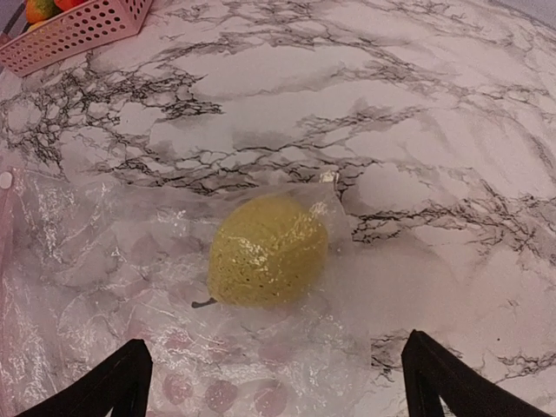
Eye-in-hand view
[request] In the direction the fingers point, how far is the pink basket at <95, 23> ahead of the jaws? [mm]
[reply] 314
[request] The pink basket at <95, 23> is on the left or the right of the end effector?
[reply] left
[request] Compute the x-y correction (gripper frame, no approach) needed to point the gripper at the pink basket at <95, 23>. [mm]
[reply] 234 left; 171 up
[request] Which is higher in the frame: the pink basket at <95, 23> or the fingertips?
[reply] the pink basket at <95, 23>
